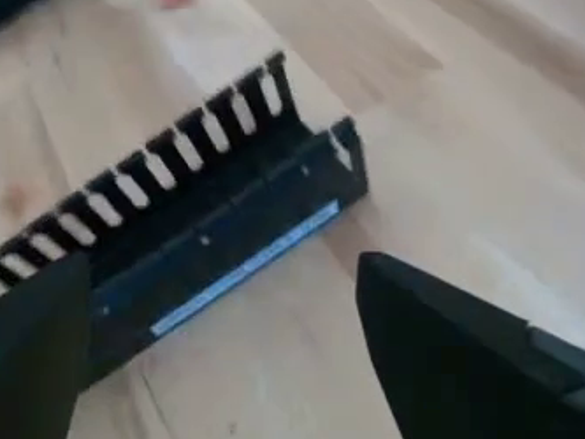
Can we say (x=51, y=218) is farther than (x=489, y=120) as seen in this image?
No

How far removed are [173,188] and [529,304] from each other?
135 mm

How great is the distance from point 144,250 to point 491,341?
0.175 m

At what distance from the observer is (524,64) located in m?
0.250

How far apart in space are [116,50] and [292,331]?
0.195 m

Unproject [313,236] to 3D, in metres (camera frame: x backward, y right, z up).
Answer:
(-0.234, 0.007, -0.006)

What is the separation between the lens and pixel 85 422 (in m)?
0.216

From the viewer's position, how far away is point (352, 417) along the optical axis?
20.0cm

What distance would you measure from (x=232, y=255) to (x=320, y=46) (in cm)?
12.1

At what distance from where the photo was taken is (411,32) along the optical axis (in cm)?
27.1

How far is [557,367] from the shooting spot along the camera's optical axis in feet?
0.237

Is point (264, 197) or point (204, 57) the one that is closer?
point (264, 197)

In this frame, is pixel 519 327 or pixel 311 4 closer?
pixel 519 327

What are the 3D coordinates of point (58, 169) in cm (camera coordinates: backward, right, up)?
(-28.0, -12.1, 2.6)

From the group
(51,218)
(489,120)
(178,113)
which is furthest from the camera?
(178,113)

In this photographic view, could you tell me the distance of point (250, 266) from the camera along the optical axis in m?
0.225

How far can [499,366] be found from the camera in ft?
0.247

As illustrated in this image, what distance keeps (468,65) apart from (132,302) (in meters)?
0.171

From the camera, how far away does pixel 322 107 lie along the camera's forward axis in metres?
0.262

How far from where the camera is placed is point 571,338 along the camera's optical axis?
0.199 meters

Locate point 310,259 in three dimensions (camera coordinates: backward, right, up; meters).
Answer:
(-0.230, 0.006, -0.015)

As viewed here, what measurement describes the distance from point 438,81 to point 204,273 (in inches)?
5.09

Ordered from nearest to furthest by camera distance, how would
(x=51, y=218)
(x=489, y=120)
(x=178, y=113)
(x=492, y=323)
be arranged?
(x=492, y=323), (x=51, y=218), (x=489, y=120), (x=178, y=113)
